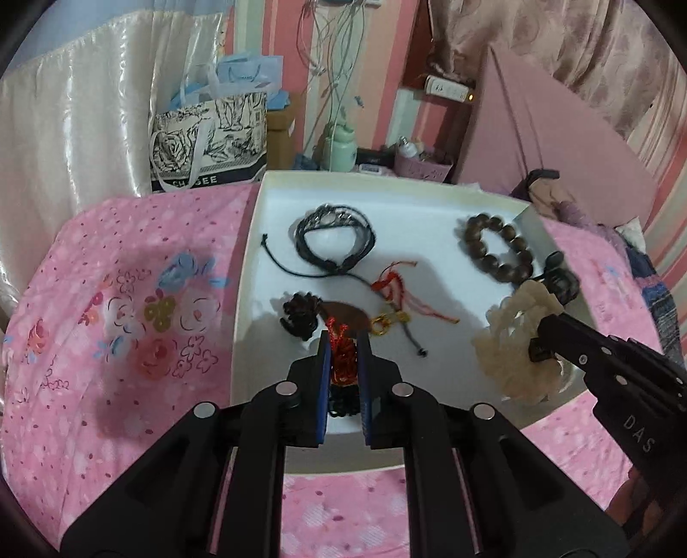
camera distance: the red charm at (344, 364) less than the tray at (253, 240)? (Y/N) Y
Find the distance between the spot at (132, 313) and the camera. 6.0 inches
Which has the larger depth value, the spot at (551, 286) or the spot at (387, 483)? the spot at (551, 286)
